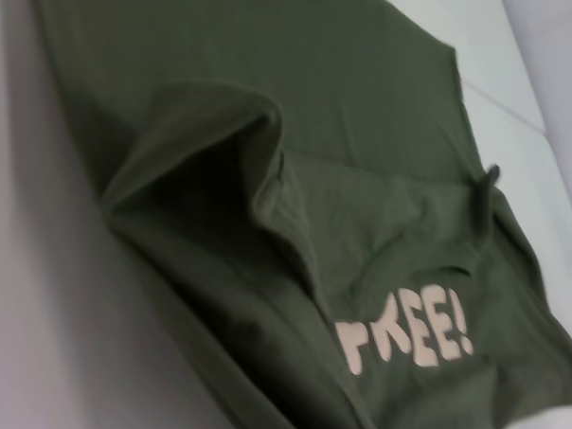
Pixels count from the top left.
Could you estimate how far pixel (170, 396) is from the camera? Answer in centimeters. The camera is separated from pixel (170, 396) by 23.2 cm.
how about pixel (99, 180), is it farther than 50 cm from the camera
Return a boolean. False
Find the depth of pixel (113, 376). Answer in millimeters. From where the picture was taken, pixel (113, 376) is about 219 mm away.
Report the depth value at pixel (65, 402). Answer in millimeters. The depth of pixel (65, 402) is 203 mm.
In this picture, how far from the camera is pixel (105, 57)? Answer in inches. Pixel (105, 57) lies at roughly 10.5 in from the camera.
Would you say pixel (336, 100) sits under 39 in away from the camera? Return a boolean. True
